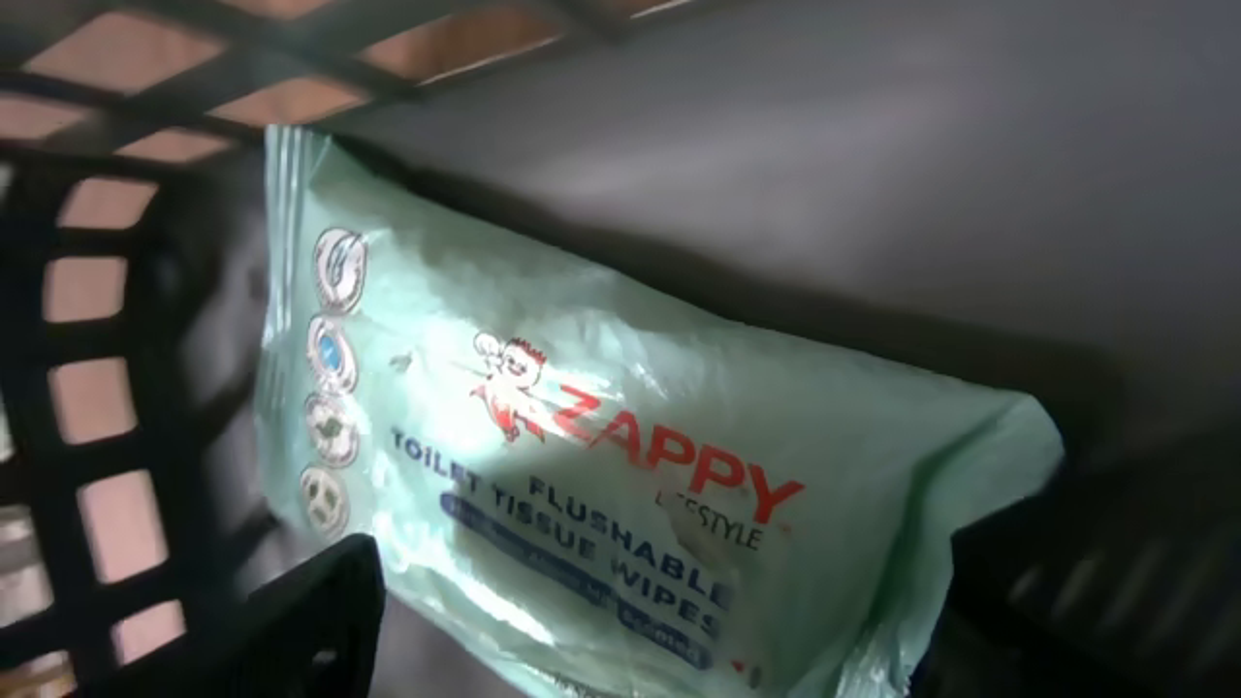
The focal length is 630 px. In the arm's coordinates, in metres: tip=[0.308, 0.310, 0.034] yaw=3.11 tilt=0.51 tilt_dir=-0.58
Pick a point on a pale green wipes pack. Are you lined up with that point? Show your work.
Pale green wipes pack: pixel (662, 487)
Where the gripper would land: (620, 572)
Error right in the picture ≈ 0.008 m
Error up in the picture ≈ 0.017 m
Picture right, in the arm's axes = (cos(yaw), sin(yaw)) = (cos(3.11), sin(3.11)) = (-1.000, 0.032)
Picture up, in the arm's axes = (-sin(yaw), cos(yaw)) = (-0.032, -1.000)
Move = error right · picture right + error up · picture up = 0.008 · (-1.000, 0.032) + 0.017 · (-0.032, -1.000) = (-0.009, -0.017) m
Target = tip + move = (0.308, 0.310) + (-0.009, -0.017) = (0.299, 0.293) m
Length of the move = √((-0.009)² + (-0.017)²) = 0.019 m
Lined up (within 0.02 m)? 0.019 < 0.02, so yes
